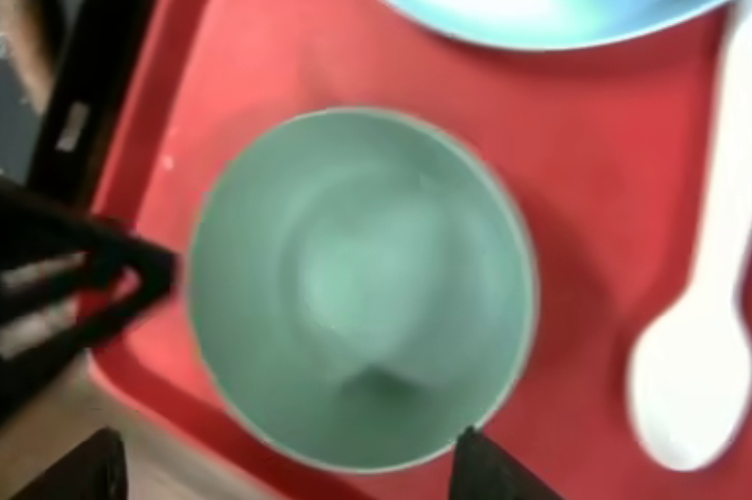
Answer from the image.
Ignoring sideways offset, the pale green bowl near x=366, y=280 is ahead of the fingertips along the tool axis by 5.8 in.
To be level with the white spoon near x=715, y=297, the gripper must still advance 3.9 in.
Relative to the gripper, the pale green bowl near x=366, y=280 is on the right.
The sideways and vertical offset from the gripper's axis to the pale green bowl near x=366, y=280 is 1.2 in right and 2.0 in down.
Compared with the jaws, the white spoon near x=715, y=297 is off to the right.
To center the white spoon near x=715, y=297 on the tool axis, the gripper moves 5.3 in right and 1.2 in down.
